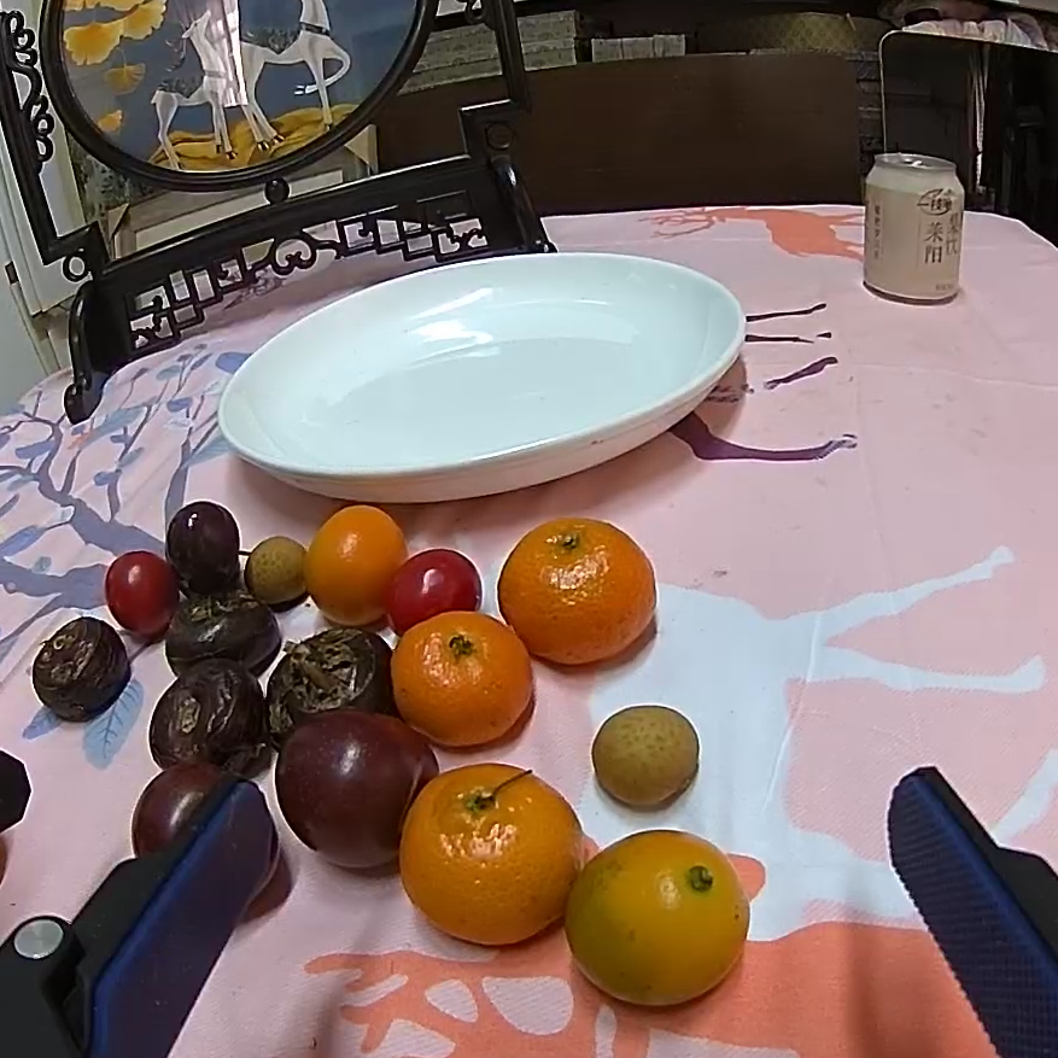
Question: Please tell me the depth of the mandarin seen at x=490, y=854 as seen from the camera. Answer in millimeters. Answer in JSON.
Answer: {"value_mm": 139}

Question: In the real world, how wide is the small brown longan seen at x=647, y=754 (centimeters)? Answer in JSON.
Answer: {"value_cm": 2.6}

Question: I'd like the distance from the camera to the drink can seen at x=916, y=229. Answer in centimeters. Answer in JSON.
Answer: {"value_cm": 38.6}

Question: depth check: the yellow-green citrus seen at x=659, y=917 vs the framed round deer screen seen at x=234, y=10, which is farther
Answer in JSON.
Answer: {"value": "framed round deer screen"}

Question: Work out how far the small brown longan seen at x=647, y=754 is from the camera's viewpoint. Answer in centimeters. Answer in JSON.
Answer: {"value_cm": 16.9}

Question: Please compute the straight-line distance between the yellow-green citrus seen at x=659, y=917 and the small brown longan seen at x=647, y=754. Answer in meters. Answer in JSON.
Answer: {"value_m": 0.050}

